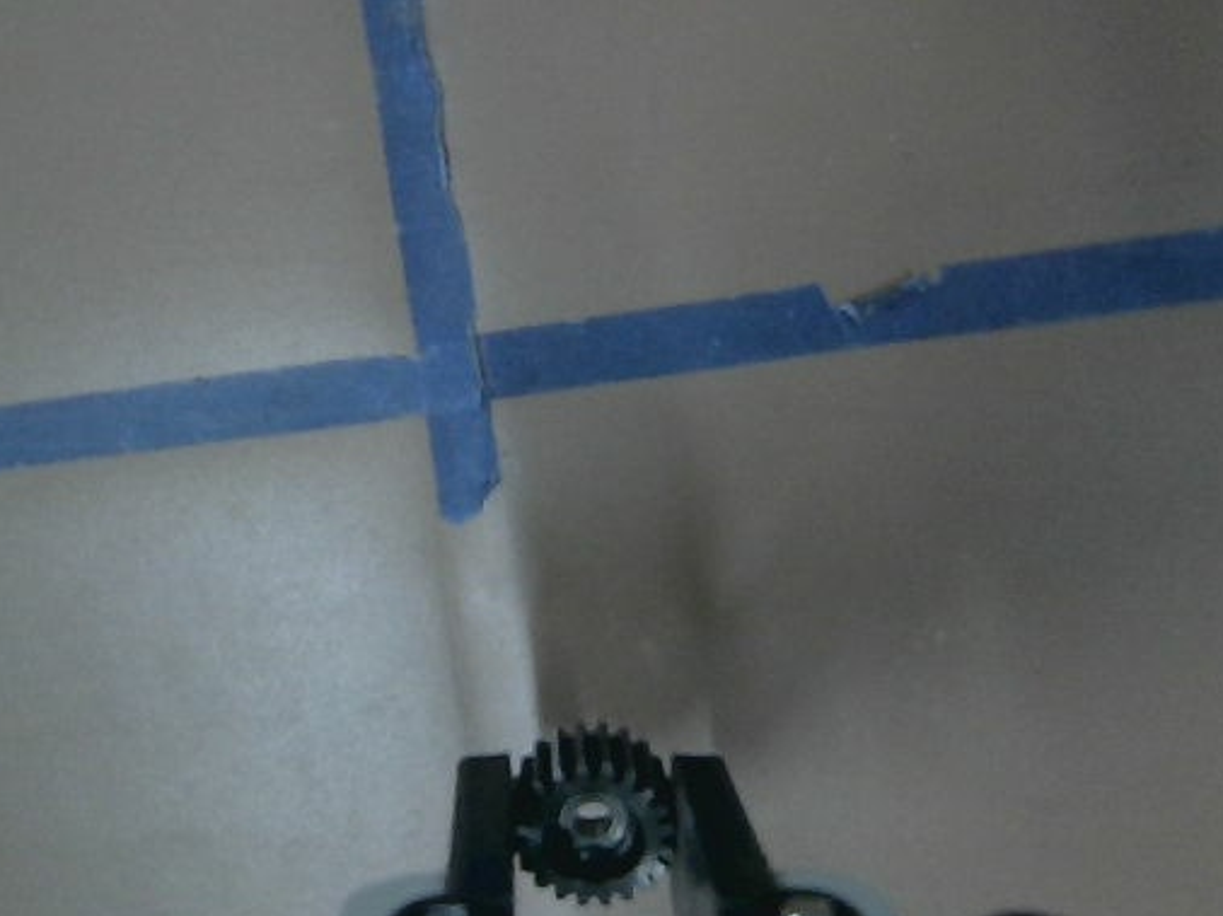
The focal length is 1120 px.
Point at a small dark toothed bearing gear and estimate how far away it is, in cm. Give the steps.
Position in the image: (590, 796)
Edge pixels: (594, 728), (594, 897)
Size in the image = 897 - 728 = 169 px
Real size ≈ 2.1 cm
Distance from the camera = focal length · real size / size in the image = 1120 · 2.1 / 169 = 13.9 cm
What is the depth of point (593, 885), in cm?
14.6
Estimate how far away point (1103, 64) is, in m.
0.151
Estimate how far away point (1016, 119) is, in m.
0.153
